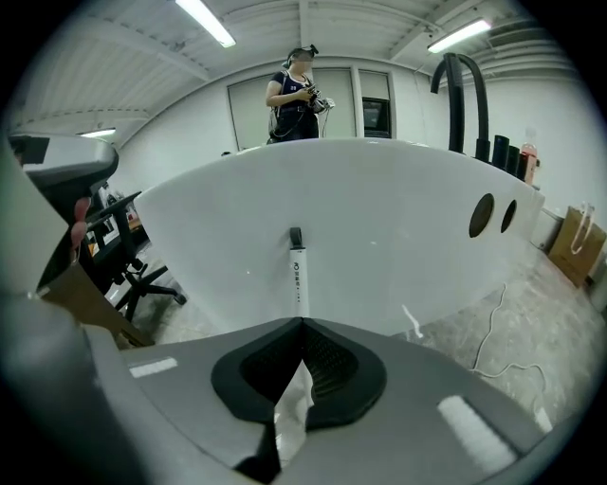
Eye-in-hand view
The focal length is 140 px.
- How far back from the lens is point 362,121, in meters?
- 2.071 meters
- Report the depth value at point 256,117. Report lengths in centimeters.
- 217.0 centimeters
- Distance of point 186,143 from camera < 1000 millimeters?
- nope
